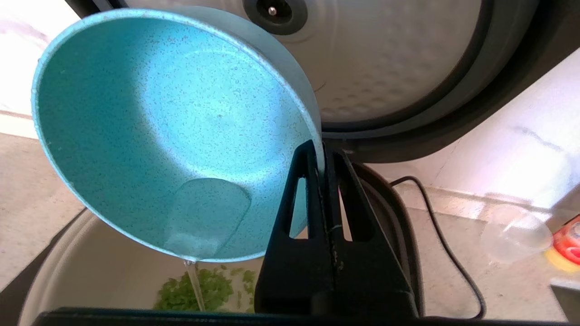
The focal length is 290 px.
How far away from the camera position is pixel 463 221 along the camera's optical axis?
507 millimetres

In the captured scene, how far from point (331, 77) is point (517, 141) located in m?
0.357

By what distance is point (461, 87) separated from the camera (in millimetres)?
173

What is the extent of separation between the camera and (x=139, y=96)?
152mm

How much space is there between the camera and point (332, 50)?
191 mm

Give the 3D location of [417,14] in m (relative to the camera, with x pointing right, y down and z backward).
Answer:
(0.065, -0.077, -0.151)

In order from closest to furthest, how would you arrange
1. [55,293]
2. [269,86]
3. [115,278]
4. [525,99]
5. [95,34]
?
[95,34], [269,86], [55,293], [115,278], [525,99]

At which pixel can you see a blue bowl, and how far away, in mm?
(167,136), 170 mm

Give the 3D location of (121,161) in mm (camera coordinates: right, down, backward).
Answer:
(-91, -1, -155)

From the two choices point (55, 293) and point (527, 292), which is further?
point (527, 292)

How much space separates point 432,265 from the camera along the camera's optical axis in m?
0.431

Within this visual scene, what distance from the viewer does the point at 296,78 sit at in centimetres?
10.9

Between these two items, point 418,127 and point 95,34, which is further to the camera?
point 418,127

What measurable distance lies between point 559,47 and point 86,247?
0.309m

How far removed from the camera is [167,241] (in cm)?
15.8

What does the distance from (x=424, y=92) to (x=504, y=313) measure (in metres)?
0.371

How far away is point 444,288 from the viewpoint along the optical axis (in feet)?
1.331

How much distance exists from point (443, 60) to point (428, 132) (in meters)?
0.065
